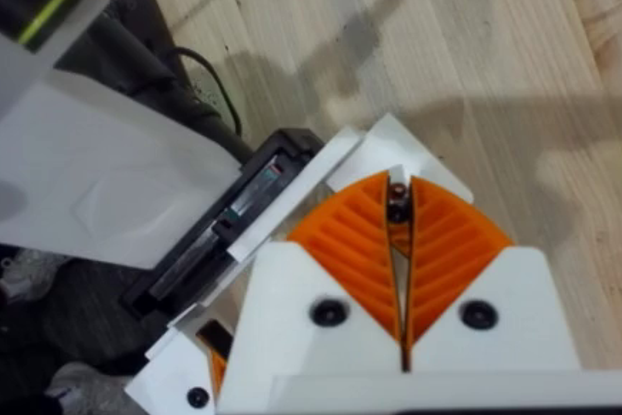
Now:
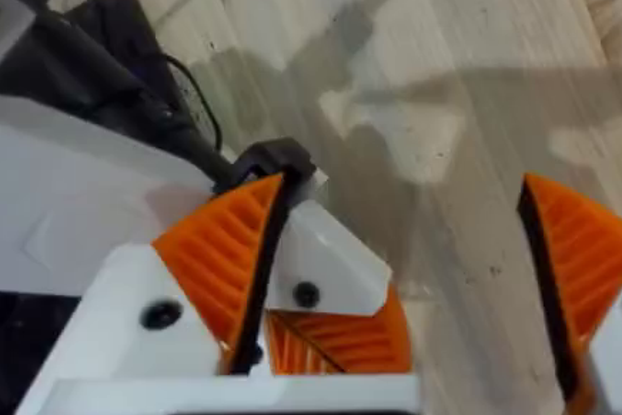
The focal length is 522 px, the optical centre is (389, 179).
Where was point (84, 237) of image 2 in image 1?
[126, 205]
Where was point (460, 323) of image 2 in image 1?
hidden
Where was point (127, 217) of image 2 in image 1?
[164, 189]
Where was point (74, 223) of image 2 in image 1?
[119, 190]
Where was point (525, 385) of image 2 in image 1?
hidden
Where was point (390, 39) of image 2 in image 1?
[396, 47]
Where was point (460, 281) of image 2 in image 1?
hidden
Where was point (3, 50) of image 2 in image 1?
[83, 25]
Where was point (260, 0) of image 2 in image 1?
[274, 7]
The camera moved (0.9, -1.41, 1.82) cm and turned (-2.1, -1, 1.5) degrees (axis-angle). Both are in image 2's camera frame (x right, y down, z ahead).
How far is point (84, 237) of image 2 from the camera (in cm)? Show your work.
In image 1: (126, 205)
Lens distortion: small
With the camera's turn undone = (126, 205) rotated by (2.1, 1, -1.5) degrees = (138, 192)
Shift in x = 138 - 84 = 54 px
Pixels from centre = 138 - 389 = -251 px
Depth = (focal length * move right - pixels from centre * move ahead) / shift = (522 * 0.9 - (-251) * 1.82) / 54 = (469.8 - (-456.82)) / 54 = 926.62 / 54 = 17.2 cm
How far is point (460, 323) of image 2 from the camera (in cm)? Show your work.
In image 1: hidden, so can't triangulate
Depth by eye: about 38.5 cm
